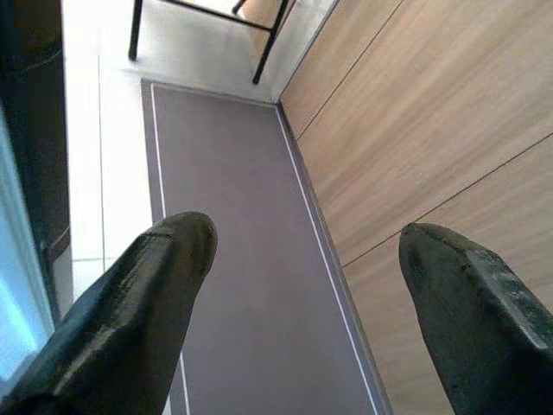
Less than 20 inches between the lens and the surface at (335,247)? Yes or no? No.
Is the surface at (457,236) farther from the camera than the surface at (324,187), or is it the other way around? The surface at (324,187).
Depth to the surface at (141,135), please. Approximately 41.4 inches.
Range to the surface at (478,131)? Approximately 26.6 inches.
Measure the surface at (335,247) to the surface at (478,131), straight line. Approximately 20.4 inches.
